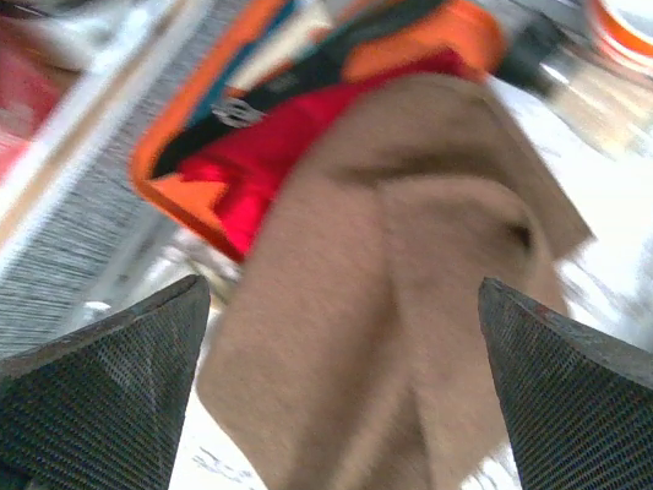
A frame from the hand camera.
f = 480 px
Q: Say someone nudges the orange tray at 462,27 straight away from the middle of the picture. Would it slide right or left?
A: right
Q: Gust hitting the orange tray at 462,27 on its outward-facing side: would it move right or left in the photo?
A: left
